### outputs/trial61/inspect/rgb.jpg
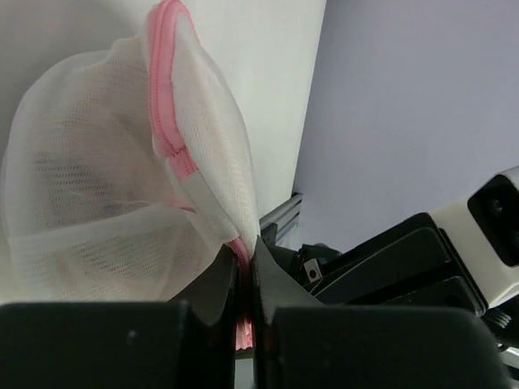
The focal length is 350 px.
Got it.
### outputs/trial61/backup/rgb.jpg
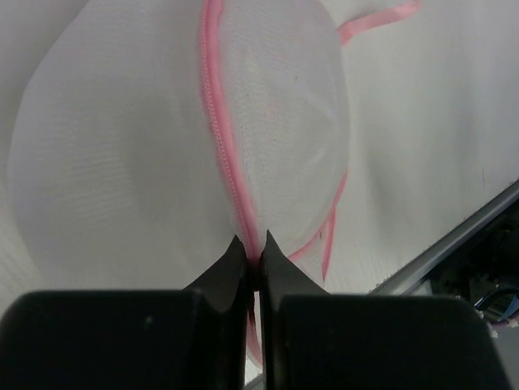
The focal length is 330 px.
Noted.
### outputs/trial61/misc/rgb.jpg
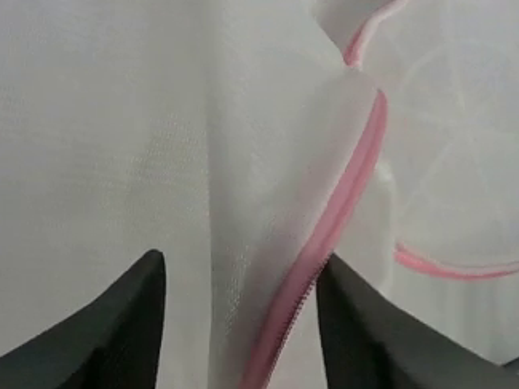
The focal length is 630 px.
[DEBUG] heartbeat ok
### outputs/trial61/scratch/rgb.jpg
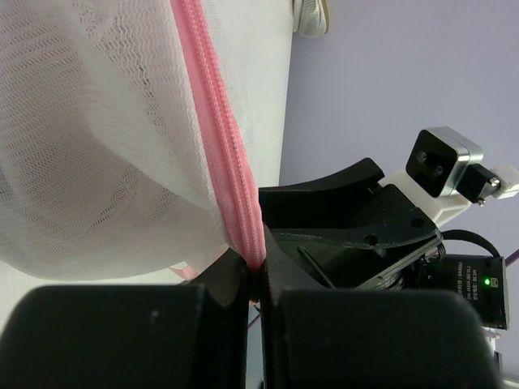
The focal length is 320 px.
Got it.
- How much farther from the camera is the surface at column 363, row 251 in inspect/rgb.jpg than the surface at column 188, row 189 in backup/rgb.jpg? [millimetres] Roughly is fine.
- 41 mm.
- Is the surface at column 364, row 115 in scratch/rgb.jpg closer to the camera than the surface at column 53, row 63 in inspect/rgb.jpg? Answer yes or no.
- No.
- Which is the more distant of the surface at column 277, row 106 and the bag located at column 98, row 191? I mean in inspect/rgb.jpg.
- The surface at column 277, row 106.
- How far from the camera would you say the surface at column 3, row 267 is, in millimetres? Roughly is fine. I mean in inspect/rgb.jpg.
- Approx. 160 mm.
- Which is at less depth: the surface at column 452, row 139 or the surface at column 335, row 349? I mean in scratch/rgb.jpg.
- The surface at column 335, row 349.
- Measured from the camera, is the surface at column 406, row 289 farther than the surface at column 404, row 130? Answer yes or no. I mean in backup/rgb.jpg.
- Yes.
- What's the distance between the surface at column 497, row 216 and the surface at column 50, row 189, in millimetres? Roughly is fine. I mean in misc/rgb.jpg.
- Approx. 226 mm.
